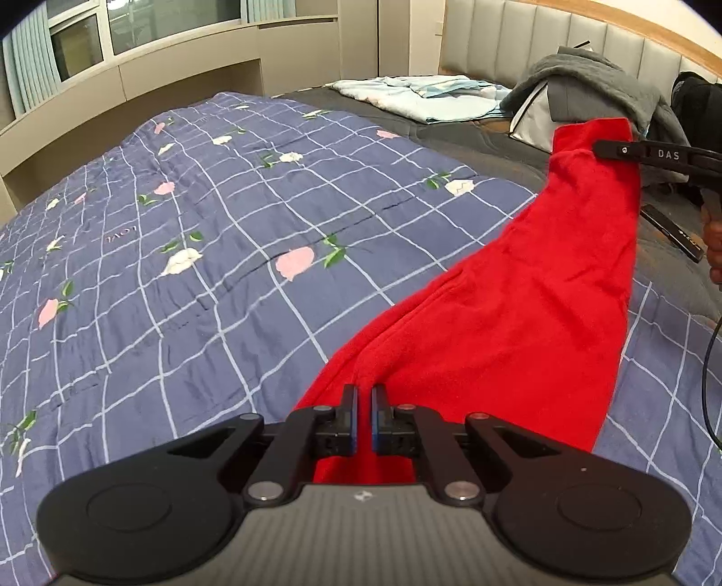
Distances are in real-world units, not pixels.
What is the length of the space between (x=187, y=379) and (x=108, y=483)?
0.703 feet

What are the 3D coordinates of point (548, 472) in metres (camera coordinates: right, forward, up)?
(0.040, 0.059, -0.035)

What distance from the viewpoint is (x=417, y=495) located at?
0.06 meters

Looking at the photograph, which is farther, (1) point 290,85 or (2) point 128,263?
(1) point 290,85

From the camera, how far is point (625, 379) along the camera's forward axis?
0.21 m

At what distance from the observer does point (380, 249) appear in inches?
12.51

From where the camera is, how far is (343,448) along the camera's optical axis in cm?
9.6

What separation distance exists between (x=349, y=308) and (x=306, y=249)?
95mm

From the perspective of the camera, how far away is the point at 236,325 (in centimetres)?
27.5

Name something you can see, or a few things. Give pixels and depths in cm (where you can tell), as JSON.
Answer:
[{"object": "red pants", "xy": [519, 306]}, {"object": "checked quilt", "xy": [180, 253], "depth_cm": 35.0}]

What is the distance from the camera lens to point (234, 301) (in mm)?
292

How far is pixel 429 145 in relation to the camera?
2.010 feet

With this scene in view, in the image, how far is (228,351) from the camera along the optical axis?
0.26 meters

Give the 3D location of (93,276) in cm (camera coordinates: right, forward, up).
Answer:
(-36.1, 33.4, 4.7)

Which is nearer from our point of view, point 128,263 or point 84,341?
point 84,341

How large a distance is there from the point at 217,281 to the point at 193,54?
4.748ft

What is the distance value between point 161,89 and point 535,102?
1.54 m

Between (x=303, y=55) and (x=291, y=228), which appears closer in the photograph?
(x=291, y=228)
